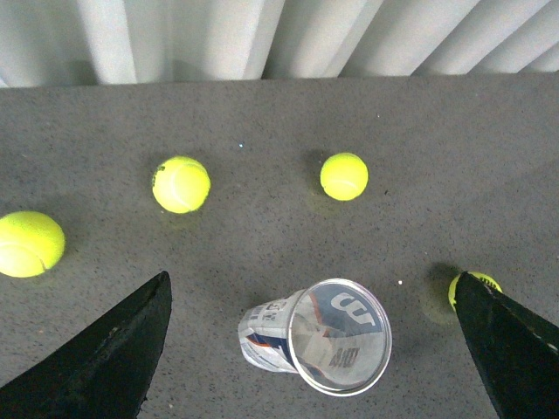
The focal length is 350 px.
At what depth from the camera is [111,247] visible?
39.8 centimetres

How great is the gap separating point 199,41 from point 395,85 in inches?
14.38

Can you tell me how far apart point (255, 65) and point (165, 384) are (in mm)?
436

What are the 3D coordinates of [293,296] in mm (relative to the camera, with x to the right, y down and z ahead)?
(11, 58, 249)

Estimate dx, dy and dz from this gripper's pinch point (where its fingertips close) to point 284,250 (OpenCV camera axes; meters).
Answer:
(-0.002, 0.025, 0.356)

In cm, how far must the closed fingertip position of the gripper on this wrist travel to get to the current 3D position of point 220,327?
32.4

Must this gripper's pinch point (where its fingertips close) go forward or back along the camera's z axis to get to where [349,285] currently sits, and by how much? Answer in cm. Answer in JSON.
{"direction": "forward", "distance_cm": 13.2}

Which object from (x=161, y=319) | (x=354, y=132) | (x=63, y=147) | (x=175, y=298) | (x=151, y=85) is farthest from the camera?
(x=354, y=132)

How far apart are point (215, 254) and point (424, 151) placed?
0.40 metres

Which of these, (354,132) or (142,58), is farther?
(354,132)

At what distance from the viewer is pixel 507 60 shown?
711 mm

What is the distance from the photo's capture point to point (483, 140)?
0.65 metres

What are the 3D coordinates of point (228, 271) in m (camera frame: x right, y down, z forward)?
(-0.062, 0.070, 0.426)

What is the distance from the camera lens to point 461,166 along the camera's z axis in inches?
23.94

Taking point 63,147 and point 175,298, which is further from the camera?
point 63,147

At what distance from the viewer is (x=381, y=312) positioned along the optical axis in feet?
0.74

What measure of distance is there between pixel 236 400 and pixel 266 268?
0.15 m

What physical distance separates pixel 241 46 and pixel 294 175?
0.618 feet

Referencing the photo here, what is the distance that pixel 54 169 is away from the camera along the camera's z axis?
1.355 ft

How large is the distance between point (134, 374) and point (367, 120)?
575mm

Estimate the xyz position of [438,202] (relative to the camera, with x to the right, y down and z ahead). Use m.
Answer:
(0.259, -0.020, 0.562)

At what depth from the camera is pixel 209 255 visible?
16.80 inches

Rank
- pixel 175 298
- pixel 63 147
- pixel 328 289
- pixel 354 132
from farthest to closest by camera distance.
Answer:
pixel 354 132 > pixel 63 147 > pixel 175 298 > pixel 328 289

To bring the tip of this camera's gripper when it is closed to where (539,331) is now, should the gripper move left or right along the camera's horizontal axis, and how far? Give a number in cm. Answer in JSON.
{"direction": "right", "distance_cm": 4.8}

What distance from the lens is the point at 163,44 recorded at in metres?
0.45

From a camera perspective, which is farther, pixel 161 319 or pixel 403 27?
pixel 403 27

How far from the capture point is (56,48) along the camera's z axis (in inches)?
16.62
